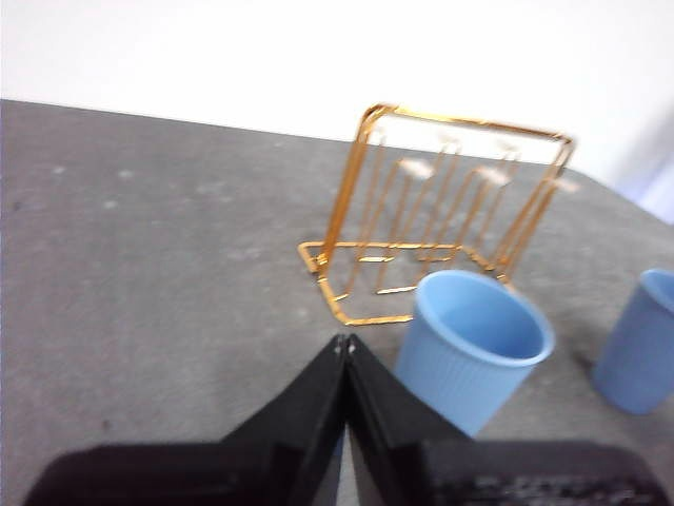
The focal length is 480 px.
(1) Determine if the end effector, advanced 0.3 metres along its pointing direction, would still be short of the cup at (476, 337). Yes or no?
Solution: No
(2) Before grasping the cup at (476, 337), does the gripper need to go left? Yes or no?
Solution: No
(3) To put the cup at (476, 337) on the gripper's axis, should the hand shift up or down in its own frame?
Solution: Down
